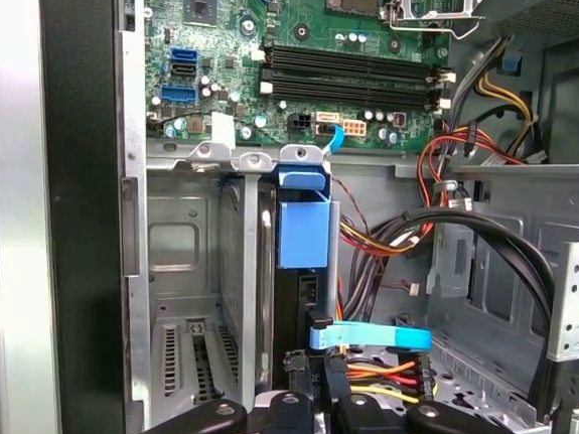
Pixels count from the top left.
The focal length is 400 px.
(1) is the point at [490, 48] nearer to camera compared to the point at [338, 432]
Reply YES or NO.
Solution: NO.
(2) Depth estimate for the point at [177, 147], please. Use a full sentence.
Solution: In camera coordinates, the point at [177, 147] has a depth of 27.7 centimetres.
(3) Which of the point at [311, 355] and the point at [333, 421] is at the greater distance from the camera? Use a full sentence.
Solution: Comparing the point at [311, 355] with the point at [333, 421], the object at greater depth is the point at [311, 355].
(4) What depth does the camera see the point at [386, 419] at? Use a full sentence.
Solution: Seen from the camera, the point at [386, 419] lies at a depth of 10.1 centimetres.
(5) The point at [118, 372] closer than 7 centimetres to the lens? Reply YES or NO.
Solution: NO.
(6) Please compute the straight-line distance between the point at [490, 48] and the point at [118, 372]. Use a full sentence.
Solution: The vector from the point at [490, 48] to the point at [118, 372] has a length of 35.0 centimetres.
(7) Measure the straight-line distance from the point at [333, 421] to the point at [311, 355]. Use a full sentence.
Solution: The point at [311, 355] lies at a distance from the point at [333, 421] of about 4.5 centimetres.
